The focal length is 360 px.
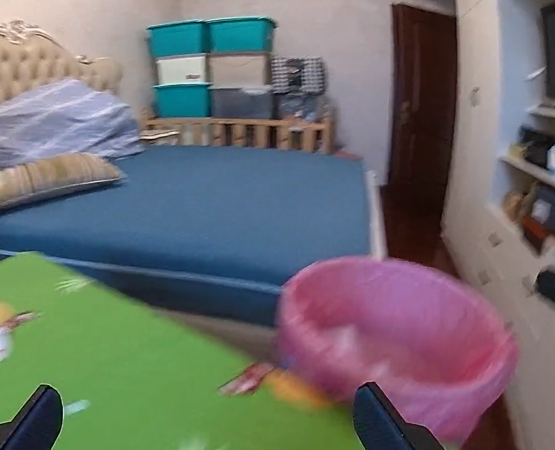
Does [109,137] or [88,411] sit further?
[109,137]

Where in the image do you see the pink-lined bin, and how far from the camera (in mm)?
(439, 390), 229 mm

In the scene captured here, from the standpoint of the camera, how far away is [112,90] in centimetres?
265.7

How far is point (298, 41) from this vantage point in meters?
3.689

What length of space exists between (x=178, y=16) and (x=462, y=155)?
11.107ft

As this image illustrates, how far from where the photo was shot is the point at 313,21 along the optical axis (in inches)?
140.20

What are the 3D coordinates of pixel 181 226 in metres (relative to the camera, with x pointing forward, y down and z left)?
(0.925, 0.000, 0.249)

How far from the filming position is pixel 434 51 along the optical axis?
3162mm

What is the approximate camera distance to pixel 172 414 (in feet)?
0.718

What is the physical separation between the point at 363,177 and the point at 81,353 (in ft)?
5.303

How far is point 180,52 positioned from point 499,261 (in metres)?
3.085

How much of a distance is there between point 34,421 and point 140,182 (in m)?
1.377

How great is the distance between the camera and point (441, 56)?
315.5cm

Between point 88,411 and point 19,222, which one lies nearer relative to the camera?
point 88,411

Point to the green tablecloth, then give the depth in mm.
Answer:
(146, 360), 268 mm

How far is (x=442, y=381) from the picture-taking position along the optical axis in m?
0.372

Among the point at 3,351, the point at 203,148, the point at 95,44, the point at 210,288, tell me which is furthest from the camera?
the point at 95,44

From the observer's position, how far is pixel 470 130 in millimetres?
2198

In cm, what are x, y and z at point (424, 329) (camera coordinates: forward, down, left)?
(43.1, 12.5, -19.6)
